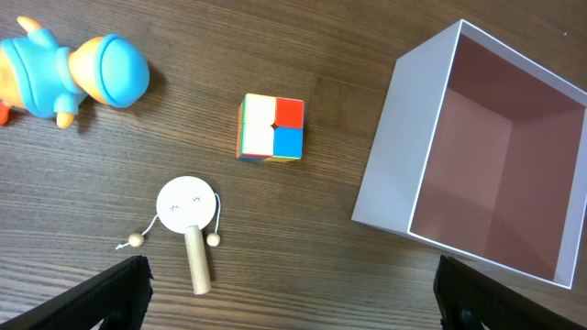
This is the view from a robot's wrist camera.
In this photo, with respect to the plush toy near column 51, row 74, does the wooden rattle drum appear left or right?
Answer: right
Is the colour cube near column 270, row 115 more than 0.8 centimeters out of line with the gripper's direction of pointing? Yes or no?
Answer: yes
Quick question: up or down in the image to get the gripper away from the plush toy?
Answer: down
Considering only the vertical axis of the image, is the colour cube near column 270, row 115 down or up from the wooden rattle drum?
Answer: up
